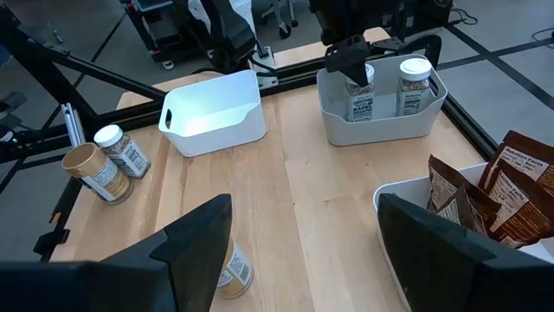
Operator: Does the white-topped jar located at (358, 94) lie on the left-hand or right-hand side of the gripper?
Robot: right
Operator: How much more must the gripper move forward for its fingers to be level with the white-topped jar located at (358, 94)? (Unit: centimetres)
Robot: 38.3 cm
